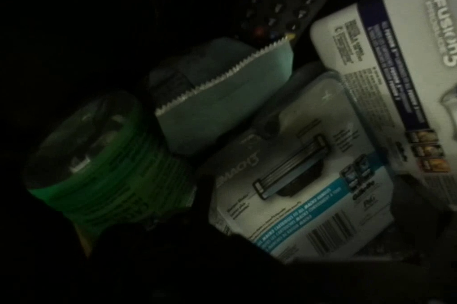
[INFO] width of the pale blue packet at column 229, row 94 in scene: 51 mm
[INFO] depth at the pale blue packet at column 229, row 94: 170 mm
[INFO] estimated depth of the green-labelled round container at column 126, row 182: 152 mm
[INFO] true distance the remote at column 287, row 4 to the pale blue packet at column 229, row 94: 55 mm
